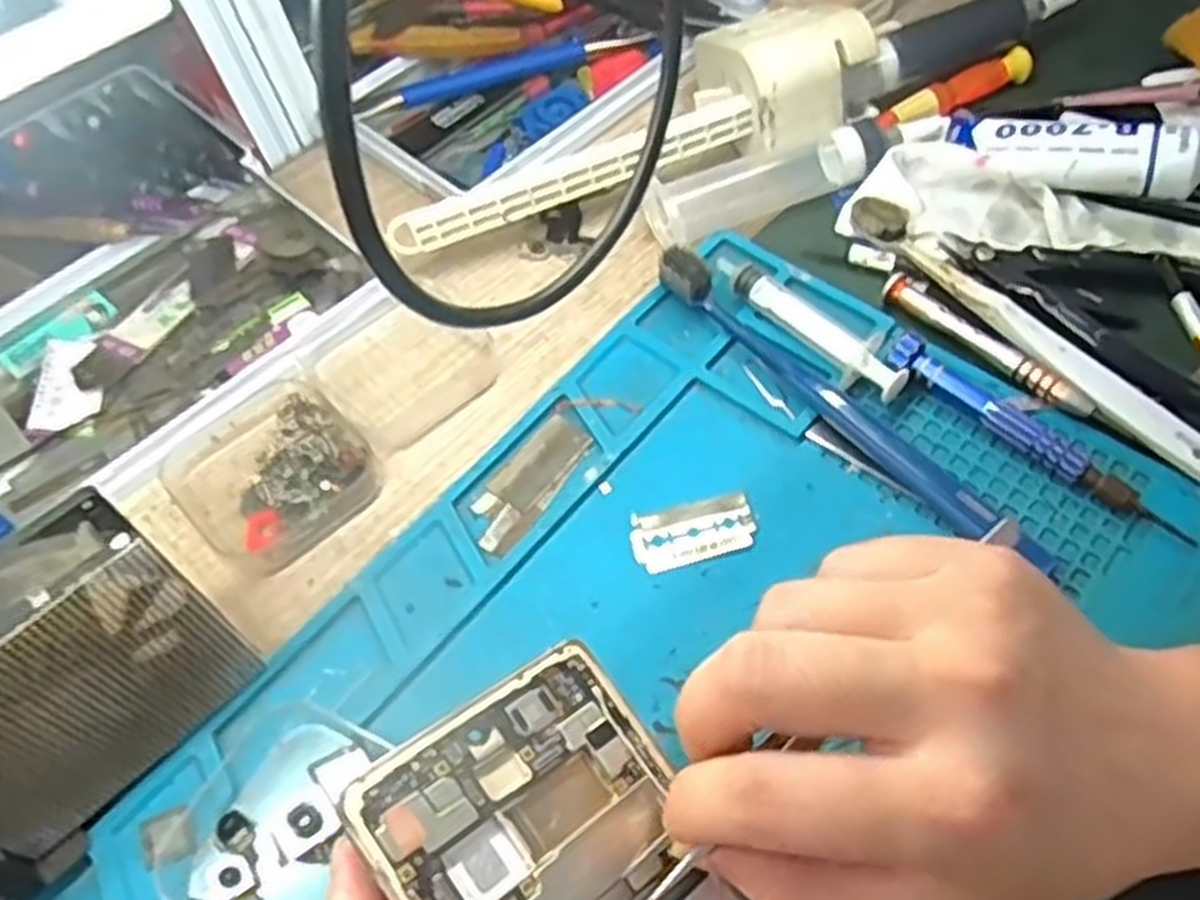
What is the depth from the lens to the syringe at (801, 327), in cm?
37.6
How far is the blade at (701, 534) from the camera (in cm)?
33.8
